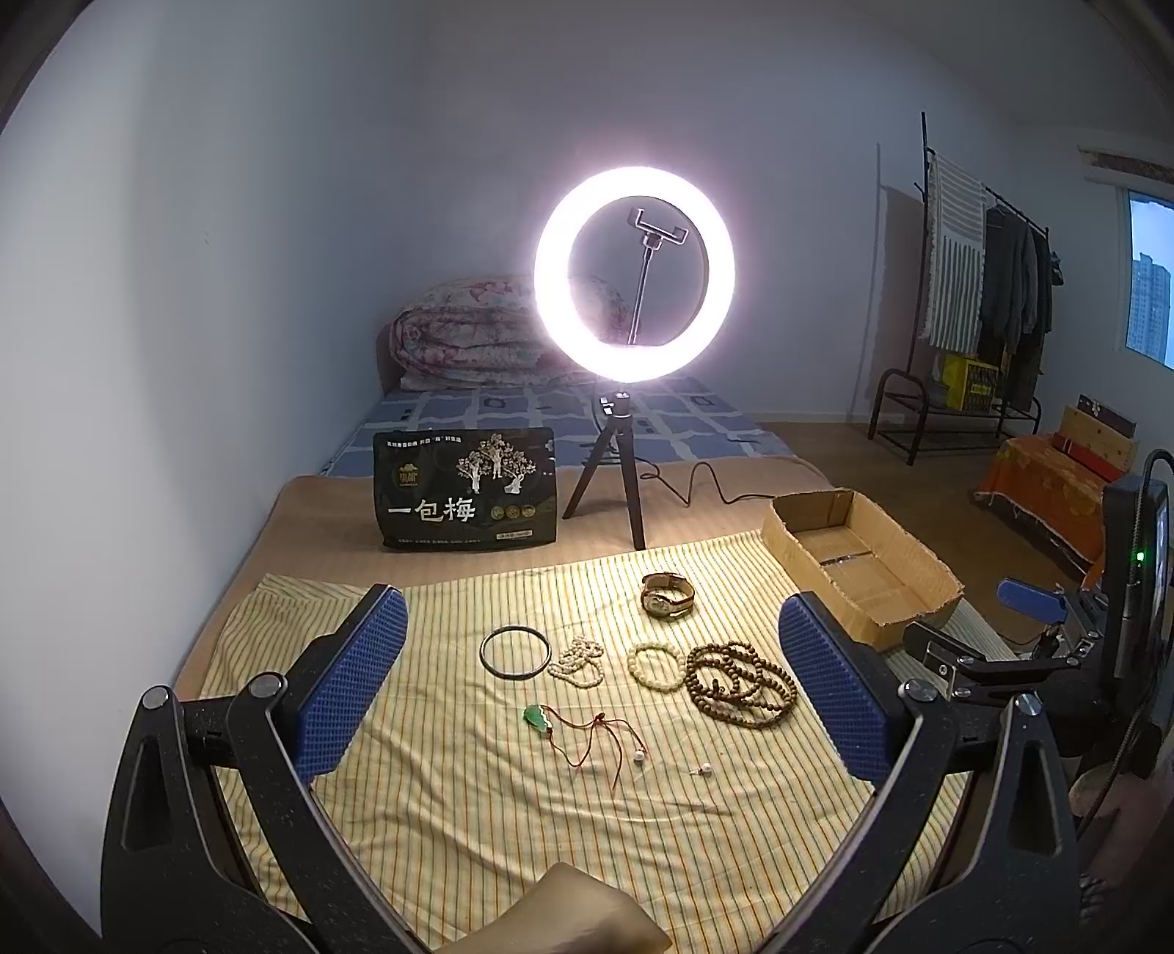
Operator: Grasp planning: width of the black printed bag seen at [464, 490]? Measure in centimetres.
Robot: 15.4
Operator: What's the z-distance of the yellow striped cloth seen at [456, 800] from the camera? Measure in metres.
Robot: 0.263
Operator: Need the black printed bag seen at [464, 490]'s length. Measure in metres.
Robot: 0.236
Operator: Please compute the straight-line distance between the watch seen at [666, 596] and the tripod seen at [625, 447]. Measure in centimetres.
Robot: 19.7
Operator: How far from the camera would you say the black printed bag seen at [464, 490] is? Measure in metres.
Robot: 0.551
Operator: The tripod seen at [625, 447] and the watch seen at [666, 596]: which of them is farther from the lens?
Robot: tripod
